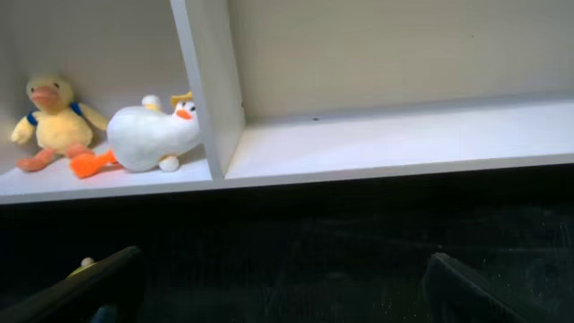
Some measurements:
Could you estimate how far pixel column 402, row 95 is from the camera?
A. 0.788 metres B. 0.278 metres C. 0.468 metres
C
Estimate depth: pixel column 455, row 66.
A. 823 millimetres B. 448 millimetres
B
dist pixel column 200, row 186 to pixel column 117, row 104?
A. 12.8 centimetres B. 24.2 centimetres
B
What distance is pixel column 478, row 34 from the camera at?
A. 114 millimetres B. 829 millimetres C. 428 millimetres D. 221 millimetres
C
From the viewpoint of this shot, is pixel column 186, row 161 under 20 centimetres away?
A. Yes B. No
B
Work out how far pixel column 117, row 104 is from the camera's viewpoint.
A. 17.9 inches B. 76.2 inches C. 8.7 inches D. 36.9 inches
A
